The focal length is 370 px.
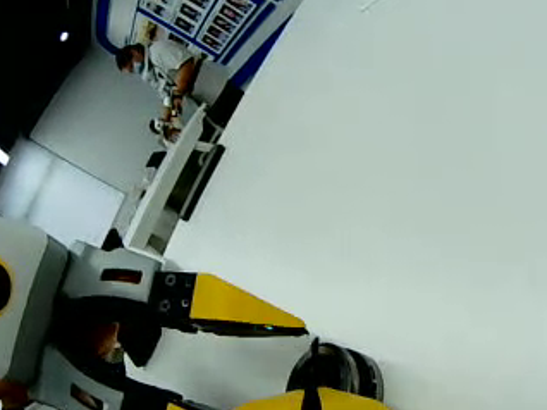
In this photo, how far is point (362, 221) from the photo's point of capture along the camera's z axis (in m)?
0.196

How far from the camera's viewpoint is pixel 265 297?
0.249 m

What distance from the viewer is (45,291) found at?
14.7 centimetres

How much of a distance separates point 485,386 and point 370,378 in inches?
1.75

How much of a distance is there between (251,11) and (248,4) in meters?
0.079

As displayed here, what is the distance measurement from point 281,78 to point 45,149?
437.7 centimetres

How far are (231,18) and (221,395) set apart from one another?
10.462 feet

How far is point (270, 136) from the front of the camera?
1.446 feet

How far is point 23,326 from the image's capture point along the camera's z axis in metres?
0.129

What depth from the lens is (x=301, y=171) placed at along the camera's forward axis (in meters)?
0.303

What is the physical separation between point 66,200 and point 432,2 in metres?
4.476

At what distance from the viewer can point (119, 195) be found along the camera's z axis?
13.476ft

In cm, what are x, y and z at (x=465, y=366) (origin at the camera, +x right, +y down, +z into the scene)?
(6.3, 5.4, 10.1)

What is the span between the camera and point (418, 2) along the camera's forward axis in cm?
27.6

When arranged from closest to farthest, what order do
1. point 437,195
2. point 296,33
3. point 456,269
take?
point 456,269 < point 437,195 < point 296,33

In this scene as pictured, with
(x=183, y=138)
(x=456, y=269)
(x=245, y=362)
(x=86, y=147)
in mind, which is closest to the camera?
(x=456, y=269)

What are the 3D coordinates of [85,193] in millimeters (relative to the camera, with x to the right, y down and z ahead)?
(-2267, -150, 3958)

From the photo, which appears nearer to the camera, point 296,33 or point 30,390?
point 30,390

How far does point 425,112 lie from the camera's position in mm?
193

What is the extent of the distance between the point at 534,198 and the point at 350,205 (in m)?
0.118

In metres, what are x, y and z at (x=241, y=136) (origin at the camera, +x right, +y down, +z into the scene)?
(-0.054, -0.114, 0.602)

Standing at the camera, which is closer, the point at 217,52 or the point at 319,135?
the point at 319,135

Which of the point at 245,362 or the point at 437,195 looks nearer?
the point at 437,195
